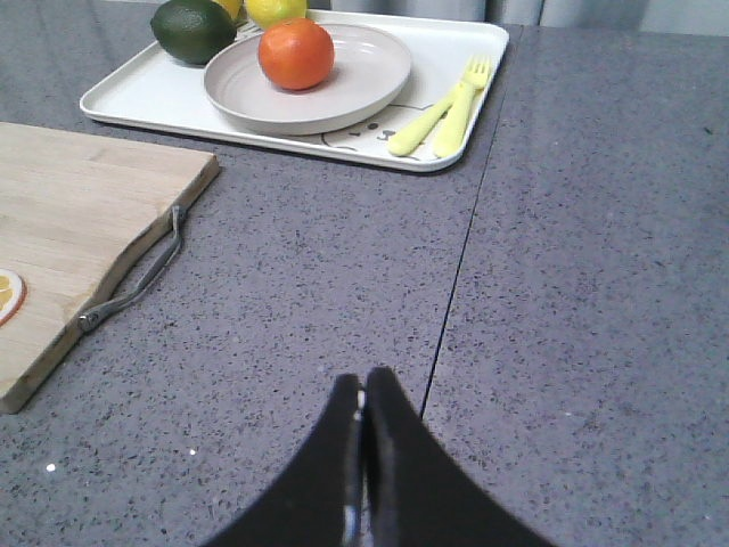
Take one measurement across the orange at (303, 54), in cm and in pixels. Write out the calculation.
Actual size ≈ 7.1 cm
Edges: (257, 54), (334, 54)
Apparent size = 334 − 257 = 77 px
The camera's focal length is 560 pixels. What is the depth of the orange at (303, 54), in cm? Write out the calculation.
Distance = focal length × actual size / apparent size = 560 × 7.1 / 77 = 51.6 cm
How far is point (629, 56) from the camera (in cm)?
57.0
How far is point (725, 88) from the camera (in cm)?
51.7
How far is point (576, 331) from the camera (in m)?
0.333
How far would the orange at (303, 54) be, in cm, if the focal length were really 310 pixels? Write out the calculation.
Distance = focal length × actual size / apparent size = 310 × 7.1 / 77 = 28.6 cm
